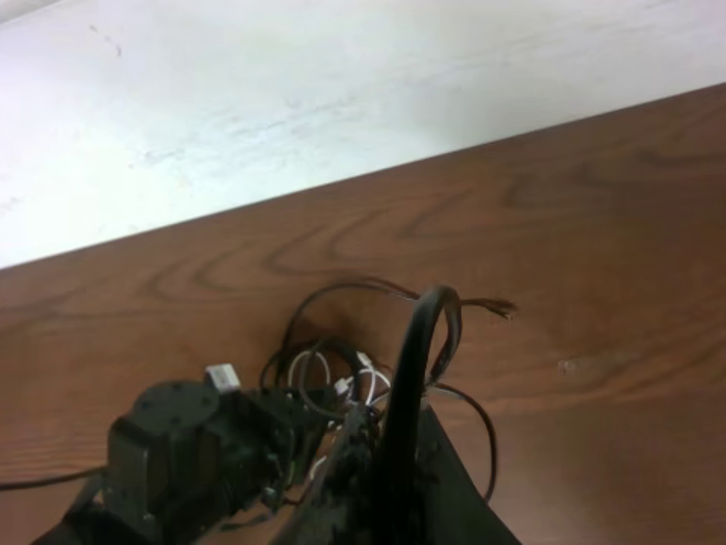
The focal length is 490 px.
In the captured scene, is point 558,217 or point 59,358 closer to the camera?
point 558,217

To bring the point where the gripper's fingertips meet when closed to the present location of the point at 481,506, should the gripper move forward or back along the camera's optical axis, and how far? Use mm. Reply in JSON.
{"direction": "back", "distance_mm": 34}

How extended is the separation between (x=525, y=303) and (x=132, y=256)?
0.594m

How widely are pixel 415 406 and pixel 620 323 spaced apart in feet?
1.671

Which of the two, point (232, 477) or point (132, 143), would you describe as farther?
point (132, 143)

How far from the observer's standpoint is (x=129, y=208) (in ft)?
2.397

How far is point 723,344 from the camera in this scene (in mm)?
477

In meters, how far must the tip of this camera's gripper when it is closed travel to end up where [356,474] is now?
0.023

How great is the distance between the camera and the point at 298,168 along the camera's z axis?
67.8 centimetres

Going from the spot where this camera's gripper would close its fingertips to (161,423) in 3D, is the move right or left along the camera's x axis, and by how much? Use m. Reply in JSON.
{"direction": "left", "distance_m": 0.134}

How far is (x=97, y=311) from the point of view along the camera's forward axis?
0.761m

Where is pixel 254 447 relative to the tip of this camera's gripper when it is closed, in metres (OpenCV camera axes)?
(-0.092, 0.108, 0.309)

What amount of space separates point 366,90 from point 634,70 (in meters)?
0.313

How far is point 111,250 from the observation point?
0.801 m

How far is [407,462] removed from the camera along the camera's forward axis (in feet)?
0.255

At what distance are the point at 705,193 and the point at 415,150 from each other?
0.350 m

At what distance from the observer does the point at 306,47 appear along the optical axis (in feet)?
1.629

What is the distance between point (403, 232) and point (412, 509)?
577 mm

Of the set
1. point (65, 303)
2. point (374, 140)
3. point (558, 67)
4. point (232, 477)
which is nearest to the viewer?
point (232, 477)

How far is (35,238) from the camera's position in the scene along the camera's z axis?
0.786 metres

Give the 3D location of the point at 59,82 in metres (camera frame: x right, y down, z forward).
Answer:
(-0.313, -0.196, 0.516)

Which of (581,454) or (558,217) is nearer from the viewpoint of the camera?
(581,454)

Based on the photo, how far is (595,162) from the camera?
59.4cm

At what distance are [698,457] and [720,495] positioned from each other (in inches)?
1.37

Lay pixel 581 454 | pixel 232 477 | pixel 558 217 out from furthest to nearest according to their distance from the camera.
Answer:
1. pixel 558 217
2. pixel 581 454
3. pixel 232 477

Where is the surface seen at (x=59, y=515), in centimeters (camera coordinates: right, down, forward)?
(-39.2, 31.4, 64.9)

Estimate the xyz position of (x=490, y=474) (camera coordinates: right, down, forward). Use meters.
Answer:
(0.133, 0.210, 0.504)
